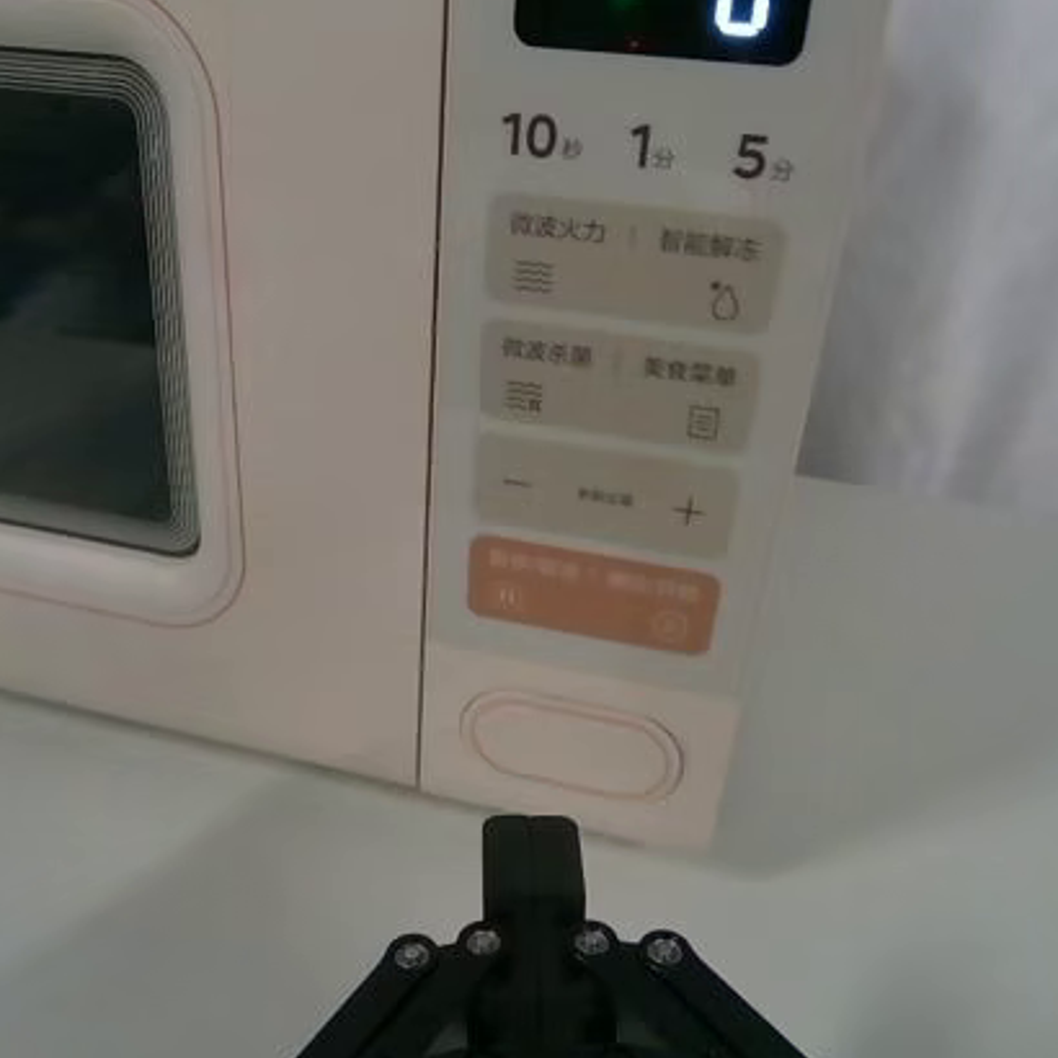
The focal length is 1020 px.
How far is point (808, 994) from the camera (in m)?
0.248
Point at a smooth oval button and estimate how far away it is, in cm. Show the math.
Position in the image: (592, 749)
Edges: (464, 725), (681, 768)
Apparent size = √((681 − 464)² + (768 − 725)²) = 221 px
Physical size ≈ 5.6 cm
Depth = focal length × physical size / apparent size = 1020 × 5.6 / 221 = 25.8 cm
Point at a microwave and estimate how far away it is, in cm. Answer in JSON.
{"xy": [241, 305], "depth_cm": 22.9}
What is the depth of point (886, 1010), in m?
0.245
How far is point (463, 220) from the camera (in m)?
0.206
